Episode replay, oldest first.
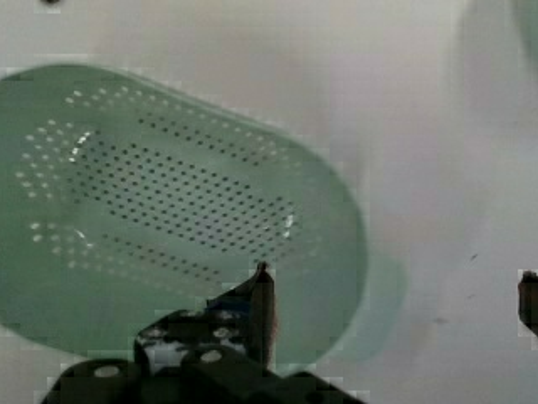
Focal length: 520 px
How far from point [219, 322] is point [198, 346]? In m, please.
0.013m
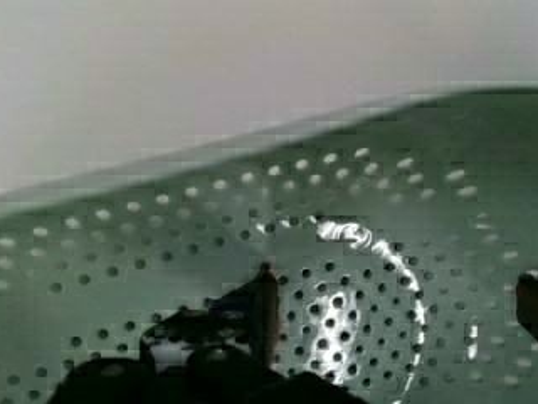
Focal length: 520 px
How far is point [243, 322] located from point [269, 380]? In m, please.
0.028m
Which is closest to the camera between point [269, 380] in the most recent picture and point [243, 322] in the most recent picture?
point [269, 380] in the most recent picture
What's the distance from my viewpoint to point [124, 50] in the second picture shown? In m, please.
0.188m
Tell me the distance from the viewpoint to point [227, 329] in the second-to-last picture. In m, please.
0.118m
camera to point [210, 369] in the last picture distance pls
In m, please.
0.100m
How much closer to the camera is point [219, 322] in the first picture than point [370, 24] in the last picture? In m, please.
0.063m
